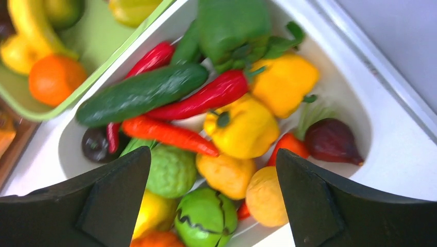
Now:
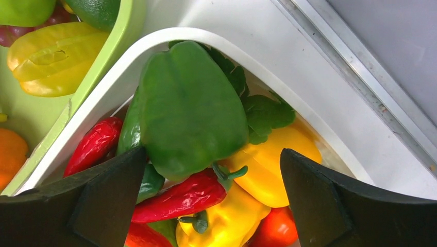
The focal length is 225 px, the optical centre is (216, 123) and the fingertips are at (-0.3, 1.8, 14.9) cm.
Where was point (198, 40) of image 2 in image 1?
out of view
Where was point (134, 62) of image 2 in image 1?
out of view
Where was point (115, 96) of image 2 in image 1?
[173, 26]
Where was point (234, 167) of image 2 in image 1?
[255, 67]
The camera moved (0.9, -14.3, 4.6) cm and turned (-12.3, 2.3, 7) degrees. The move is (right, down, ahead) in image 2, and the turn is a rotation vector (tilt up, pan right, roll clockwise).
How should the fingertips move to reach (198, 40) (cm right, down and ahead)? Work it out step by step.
In image 1: out of view, so can't triangulate
Estimated depth ≈ 14.8 cm
Right of the camera = (x - centre x) × depth / focal length = (198 - 216) × 14.8 / 225 = -1.2 cm
Down from the camera = (y - centre y) × depth / focal length = (40 - 123) × 14.8 / 225 = -5.5 cm
Offset = (right, down, depth) - fingertips = (-1.2, -5.5, 14.8) - (-0.3, 1.8, 14.9) = (-0.9, -7.3, -0.1) cm
Between the fingers? no
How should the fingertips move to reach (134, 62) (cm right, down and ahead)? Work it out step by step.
In image 1: out of view, so can't triangulate
Estimated depth ≈ 16.3 cm
Right of the camera = (x - centre x) × depth / focal length = (134 - 216) × 16.3 / 225 = -5.9 cm
Down from the camera = (y - centre y) × depth / focal length = (62 - 123) × 16.3 / 225 = -4.4 cm
Offset = (right, down, depth) - fingertips = (-5.9, -4.4, 16.3) - (-0.3, 1.8, 14.9) = (-5.6, -6.2, 1.4) cm
Between the fingers? no
